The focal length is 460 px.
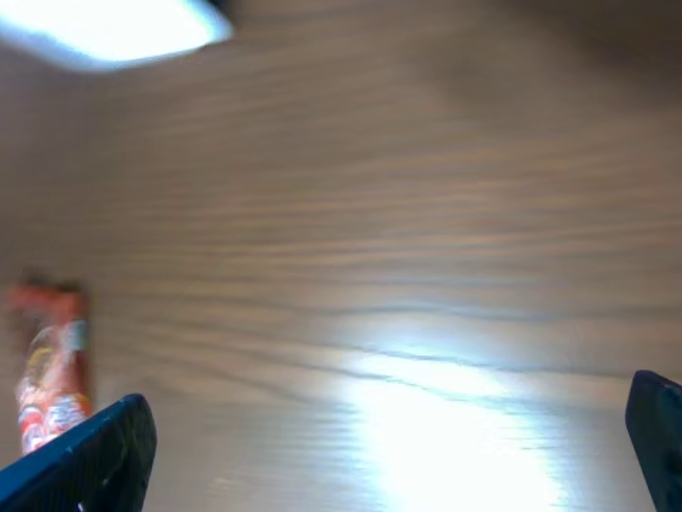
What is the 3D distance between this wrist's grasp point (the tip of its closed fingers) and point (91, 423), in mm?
52

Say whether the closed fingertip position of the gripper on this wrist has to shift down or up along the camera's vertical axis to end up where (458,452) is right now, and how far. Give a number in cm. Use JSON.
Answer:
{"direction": "down", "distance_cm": 6.6}

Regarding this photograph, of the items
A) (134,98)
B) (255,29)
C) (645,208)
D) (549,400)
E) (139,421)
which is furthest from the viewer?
(134,98)

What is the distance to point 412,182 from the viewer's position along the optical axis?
0.221 meters

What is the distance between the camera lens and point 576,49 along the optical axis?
0.188 m

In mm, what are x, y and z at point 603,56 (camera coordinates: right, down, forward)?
(111, -85, 185)

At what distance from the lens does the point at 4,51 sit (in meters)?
0.297

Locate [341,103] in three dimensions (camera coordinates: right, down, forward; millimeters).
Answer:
(1, -75, 228)

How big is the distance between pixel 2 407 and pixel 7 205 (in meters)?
0.144

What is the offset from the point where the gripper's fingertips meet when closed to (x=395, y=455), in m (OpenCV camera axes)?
(0.021, 0.072, 0.149)

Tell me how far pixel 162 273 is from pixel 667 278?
262 mm

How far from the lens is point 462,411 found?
22.8 centimetres

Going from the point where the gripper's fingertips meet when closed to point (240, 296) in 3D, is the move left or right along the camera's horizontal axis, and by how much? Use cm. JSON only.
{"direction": "left", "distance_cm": 6.3}

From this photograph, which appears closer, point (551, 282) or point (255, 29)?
point (551, 282)

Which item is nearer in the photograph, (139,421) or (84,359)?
(139,421)

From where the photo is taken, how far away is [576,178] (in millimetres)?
195

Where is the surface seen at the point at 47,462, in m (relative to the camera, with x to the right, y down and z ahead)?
(-0.041, 0.029, 0.069)

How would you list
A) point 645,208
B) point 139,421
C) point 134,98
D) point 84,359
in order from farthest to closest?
point 84,359, point 134,98, point 645,208, point 139,421

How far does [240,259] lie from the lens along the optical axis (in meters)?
0.260

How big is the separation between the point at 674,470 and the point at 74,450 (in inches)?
3.92

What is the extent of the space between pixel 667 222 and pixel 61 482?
0.717ft

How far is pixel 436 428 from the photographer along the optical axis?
234 mm

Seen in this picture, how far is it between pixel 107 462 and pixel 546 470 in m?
0.208

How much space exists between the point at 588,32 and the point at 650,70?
0.098ft

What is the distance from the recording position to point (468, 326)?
221 millimetres

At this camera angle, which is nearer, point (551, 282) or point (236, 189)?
point (551, 282)

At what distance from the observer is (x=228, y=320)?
0.882 feet
